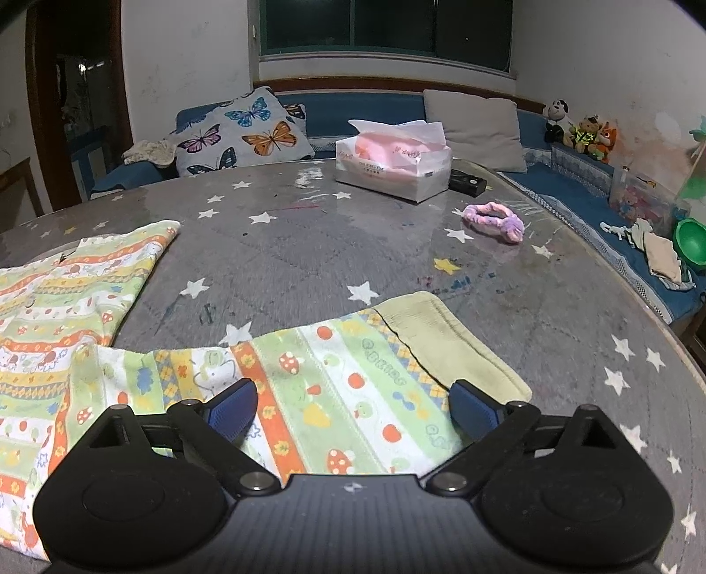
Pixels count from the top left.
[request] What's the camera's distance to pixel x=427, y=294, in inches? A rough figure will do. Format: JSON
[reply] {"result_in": 9}
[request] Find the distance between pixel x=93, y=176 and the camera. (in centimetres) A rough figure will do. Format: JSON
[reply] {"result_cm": 227}
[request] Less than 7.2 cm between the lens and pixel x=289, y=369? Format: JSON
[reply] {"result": false}
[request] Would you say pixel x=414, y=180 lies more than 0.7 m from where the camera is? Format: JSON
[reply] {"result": false}
